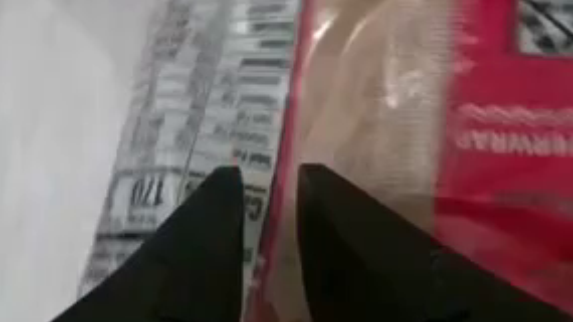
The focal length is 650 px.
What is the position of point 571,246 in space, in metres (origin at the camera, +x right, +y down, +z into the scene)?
(0.041, 0.012, 0.101)

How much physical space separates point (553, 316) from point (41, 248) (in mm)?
101

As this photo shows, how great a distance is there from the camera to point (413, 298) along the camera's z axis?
0.219 ft

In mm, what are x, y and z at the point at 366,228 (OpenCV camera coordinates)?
(10, 8, 84)

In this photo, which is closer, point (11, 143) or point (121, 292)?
point (121, 292)

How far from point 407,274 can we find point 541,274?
3.8 centimetres

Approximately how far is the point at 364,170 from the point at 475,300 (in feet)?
0.159

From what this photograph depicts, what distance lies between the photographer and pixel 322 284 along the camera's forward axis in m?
0.092

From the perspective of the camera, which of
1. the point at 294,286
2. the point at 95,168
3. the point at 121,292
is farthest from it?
the point at 95,168

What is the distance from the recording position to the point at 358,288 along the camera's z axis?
7.8 centimetres

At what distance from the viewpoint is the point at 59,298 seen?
0.126 m

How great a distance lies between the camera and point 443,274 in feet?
0.237

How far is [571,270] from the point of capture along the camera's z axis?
0.100 metres

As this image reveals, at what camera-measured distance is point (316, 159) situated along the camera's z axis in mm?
116

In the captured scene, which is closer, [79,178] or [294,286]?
[294,286]

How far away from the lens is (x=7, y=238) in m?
0.135

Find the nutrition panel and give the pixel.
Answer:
(187,125)

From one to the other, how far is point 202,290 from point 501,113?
64mm
